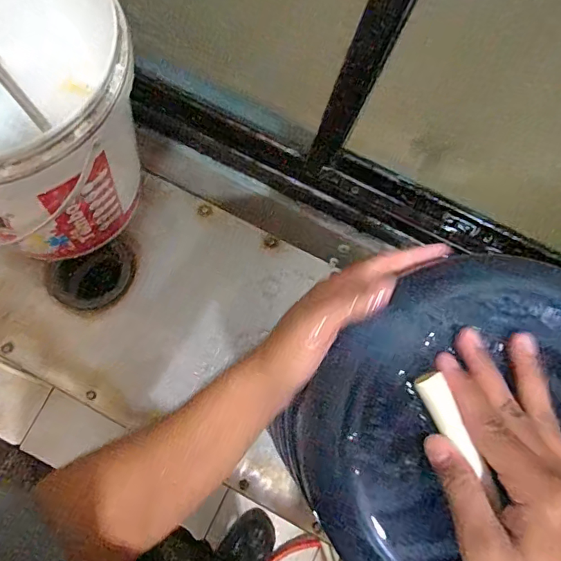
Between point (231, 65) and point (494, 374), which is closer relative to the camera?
point (494, 374)

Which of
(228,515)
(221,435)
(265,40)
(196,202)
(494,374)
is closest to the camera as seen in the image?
(494,374)

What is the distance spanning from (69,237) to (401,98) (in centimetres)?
80.9

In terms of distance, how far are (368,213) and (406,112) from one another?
1.489 feet

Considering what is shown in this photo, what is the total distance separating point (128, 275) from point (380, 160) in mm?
717

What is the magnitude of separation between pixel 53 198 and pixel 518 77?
2.959 feet

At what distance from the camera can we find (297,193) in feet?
2.604

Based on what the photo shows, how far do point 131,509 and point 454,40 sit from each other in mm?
1039

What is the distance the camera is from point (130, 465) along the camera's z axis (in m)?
0.350

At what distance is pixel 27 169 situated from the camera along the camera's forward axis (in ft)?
1.450

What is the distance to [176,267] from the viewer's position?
71.6cm

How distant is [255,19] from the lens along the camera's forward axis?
66.7cm

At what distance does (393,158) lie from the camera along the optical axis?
1.160m

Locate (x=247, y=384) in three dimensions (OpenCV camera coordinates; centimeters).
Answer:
(-2.5, 7.7, 34.2)

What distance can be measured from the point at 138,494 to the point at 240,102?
584mm

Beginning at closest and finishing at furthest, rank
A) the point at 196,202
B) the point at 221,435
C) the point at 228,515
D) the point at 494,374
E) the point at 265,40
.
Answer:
1. the point at 494,374
2. the point at 221,435
3. the point at 265,40
4. the point at 196,202
5. the point at 228,515

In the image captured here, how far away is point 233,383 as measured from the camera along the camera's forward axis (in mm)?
345

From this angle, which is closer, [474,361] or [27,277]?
[474,361]

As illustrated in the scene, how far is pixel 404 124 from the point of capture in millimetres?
1123

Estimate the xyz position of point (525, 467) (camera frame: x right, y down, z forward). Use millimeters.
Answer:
(132, 103, 275)

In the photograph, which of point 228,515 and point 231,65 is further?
point 228,515

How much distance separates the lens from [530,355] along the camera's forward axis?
0.318 metres

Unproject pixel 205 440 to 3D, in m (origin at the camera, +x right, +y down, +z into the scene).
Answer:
(-0.058, 0.122, 0.350)
